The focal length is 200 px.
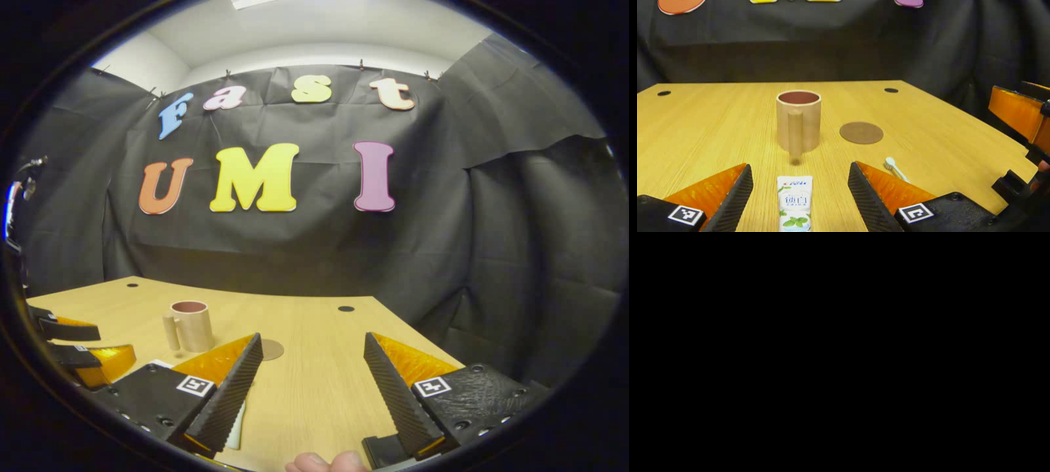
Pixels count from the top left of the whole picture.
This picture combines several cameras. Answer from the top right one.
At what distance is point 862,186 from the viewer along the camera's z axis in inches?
4.77

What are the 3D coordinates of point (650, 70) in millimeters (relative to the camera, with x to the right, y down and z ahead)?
(-759, -178, 473)

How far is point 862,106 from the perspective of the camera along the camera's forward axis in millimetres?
499

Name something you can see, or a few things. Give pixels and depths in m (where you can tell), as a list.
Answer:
- toothbrush (892, 167): 0.276 m
- toothpaste (794, 221)
- round coaster (862, 132): 0.377 m
- cup (799, 120): 0.248 m
- wooden desk (658, 150): 0.211 m

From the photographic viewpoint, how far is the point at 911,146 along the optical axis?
345 mm

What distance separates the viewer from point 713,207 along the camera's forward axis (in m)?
0.076

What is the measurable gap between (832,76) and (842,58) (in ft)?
0.279

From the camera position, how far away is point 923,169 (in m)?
0.283

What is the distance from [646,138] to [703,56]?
0.461 m

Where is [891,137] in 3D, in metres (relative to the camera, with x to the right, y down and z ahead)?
(0.093, 0.048, 0.370)

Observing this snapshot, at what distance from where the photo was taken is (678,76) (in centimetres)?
53.9

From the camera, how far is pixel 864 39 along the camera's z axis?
0.671 metres

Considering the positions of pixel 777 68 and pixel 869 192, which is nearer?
pixel 869 192

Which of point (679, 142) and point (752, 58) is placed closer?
point (679, 142)

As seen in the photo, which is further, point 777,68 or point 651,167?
point 777,68

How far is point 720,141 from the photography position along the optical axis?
28.7 cm

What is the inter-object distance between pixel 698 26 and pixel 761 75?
32.6cm

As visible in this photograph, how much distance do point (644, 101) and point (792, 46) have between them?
0.538 metres
